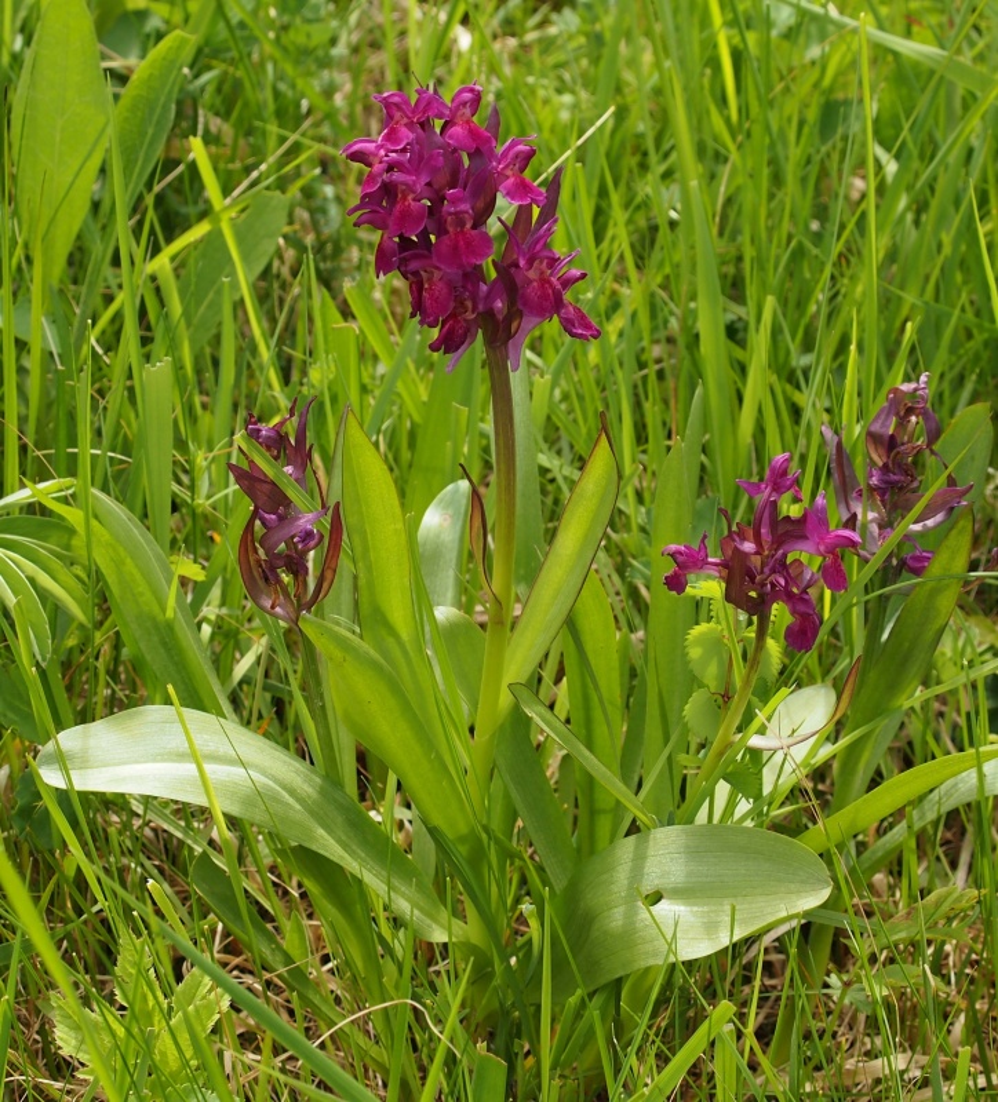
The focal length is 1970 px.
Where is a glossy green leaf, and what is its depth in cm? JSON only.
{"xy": [244, 794], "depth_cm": 38.0}
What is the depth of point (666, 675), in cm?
43.0
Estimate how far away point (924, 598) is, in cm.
42.9
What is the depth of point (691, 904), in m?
0.374
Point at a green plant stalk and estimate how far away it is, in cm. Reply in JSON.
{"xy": [501, 576], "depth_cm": 38.8}
